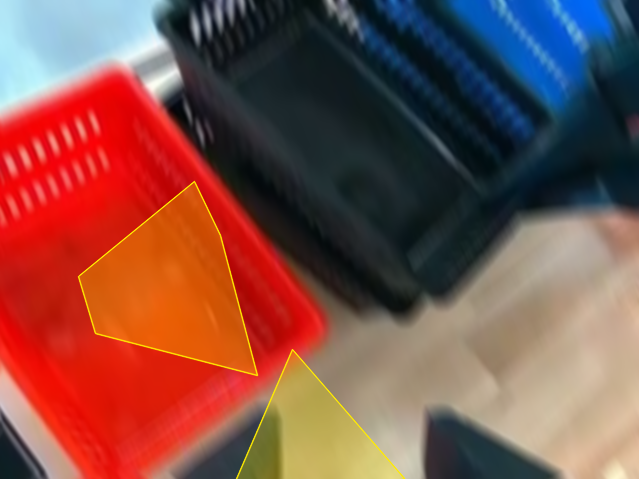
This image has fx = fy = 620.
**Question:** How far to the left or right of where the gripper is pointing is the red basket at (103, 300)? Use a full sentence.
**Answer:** The lateral shift required before the jaws line up with the red basket at (103, 300) is 0.112 m left.

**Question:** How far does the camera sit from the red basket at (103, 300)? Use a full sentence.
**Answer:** In camera coordinates, the red basket at (103, 300) has a depth of 0.306 m.

